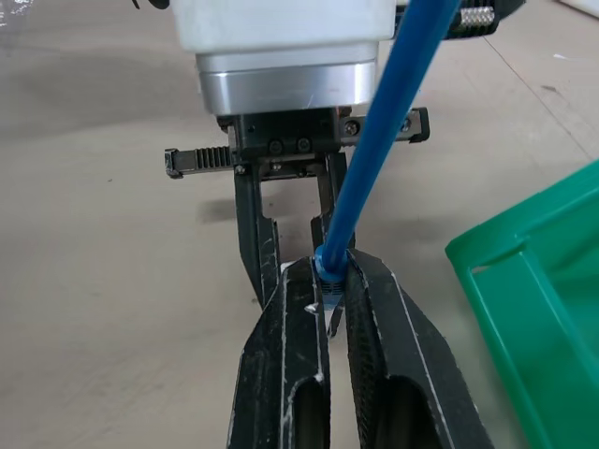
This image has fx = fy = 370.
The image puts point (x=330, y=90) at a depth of 9.3 cm.
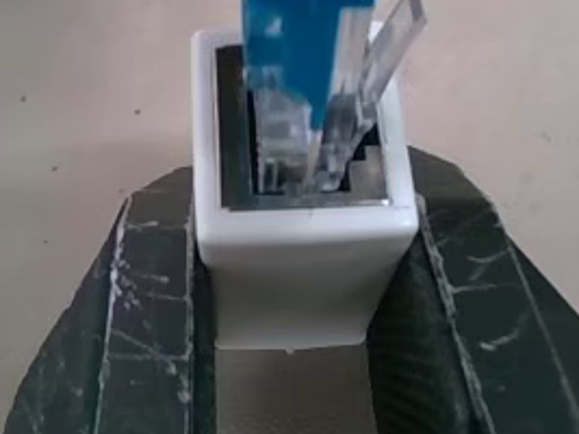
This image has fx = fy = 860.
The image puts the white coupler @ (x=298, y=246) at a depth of 7.4 cm.
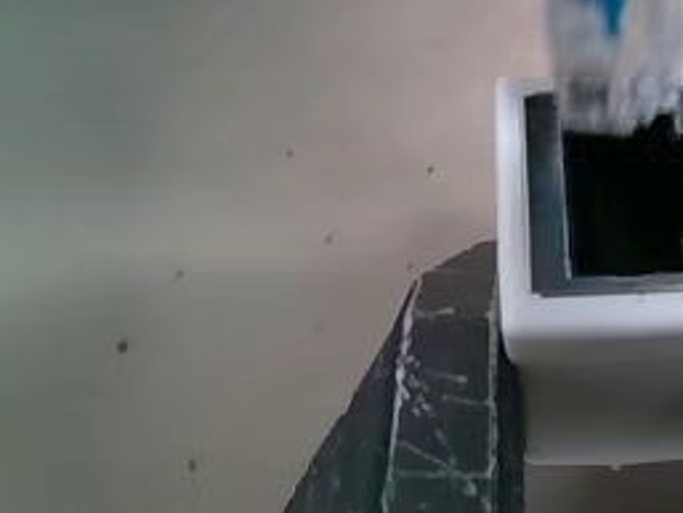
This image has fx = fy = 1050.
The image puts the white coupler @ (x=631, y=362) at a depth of 7.4 cm.
